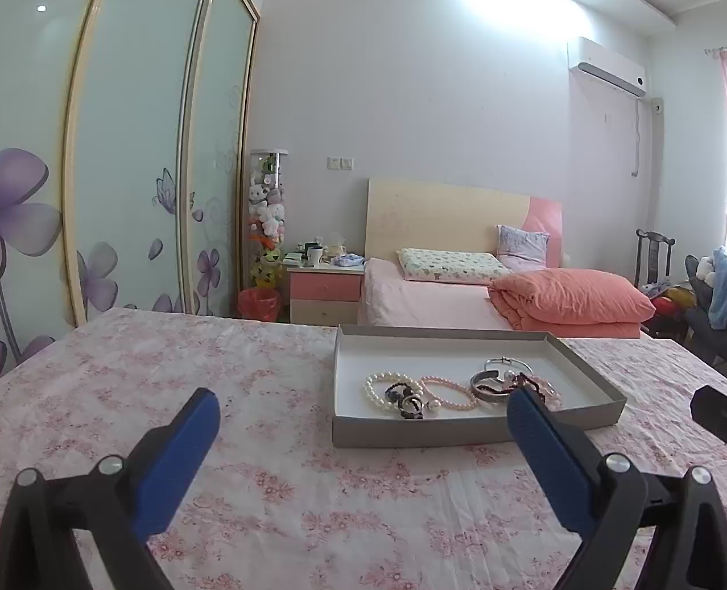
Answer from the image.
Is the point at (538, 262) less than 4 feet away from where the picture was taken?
Nope.
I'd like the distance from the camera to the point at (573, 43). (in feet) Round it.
Approximately 6 feet.
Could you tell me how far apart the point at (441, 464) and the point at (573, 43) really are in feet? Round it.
Approximately 10 feet.
